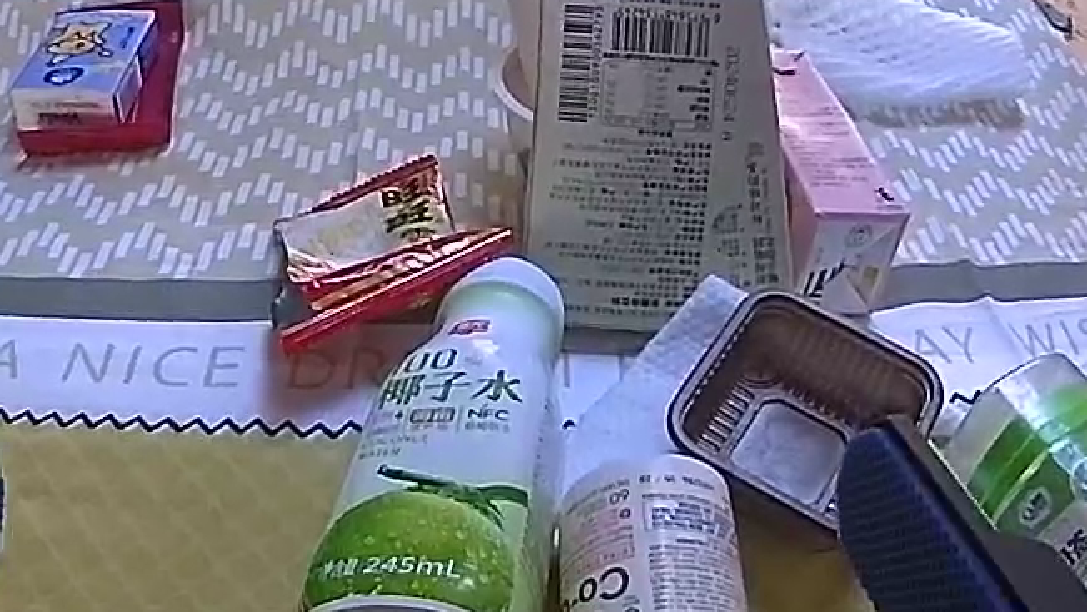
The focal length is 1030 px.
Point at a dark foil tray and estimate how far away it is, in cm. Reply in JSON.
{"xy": [799, 411], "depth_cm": 29.6}
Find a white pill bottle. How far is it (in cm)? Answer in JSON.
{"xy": [652, 607], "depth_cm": 21.2}
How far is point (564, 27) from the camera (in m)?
0.326
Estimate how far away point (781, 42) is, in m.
0.491
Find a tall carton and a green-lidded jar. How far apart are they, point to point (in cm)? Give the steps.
Tall carton: at (641, 177), depth ~ 32.9 cm
Green-lidded jar: at (1074, 491), depth ~ 22.7 cm
Offset across the image ~ 13.6 cm
Depth offset = 32.9 - 22.7 = 10.2 cm
Straight-line distance = sqrt(offset across the image**2 + depth offset**2) = sqrt(13.6**2 + 10.2**2) = 17.0 cm
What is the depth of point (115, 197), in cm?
42.2
